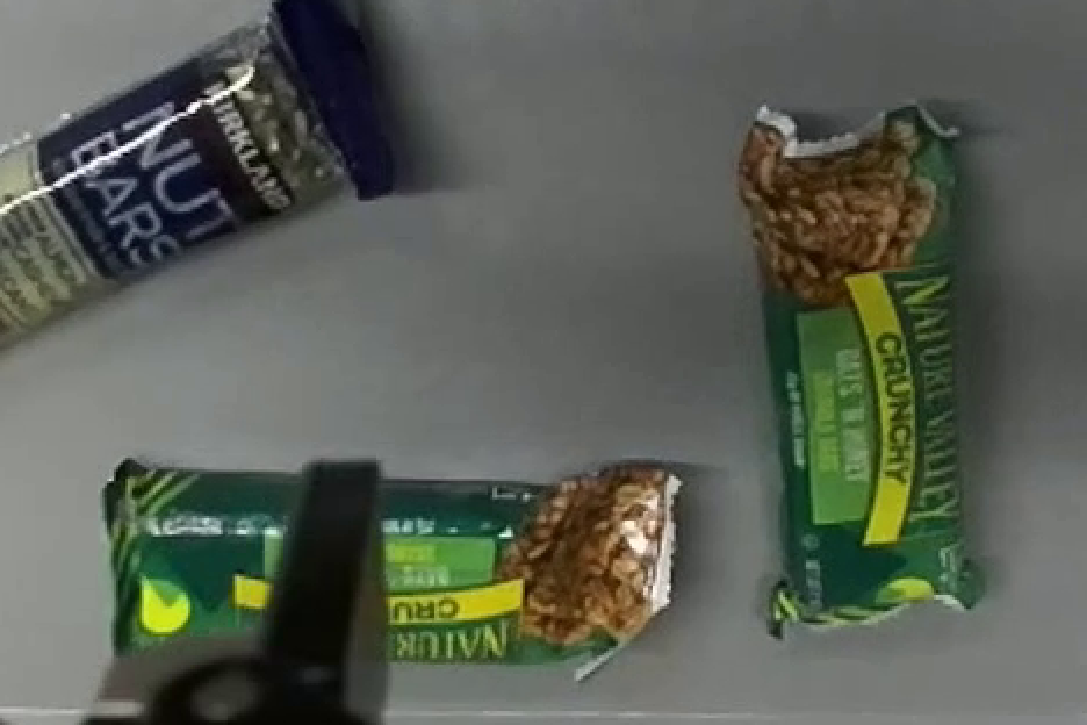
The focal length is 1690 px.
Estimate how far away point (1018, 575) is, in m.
0.42
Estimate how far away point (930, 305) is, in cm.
36.7
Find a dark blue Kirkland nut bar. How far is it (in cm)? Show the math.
Location: (233, 135)
Opposite edges: (16, 140), (90, 300)
Size in the image = sqrt((90 - 16)**2 + (300 - 140)**2) = 176 px
Actual size ~ 3.7 cm
Depth = focal length * actual size / size in the image = 1690 * 3.7 / 176 = 35.5 cm
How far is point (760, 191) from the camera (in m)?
0.36
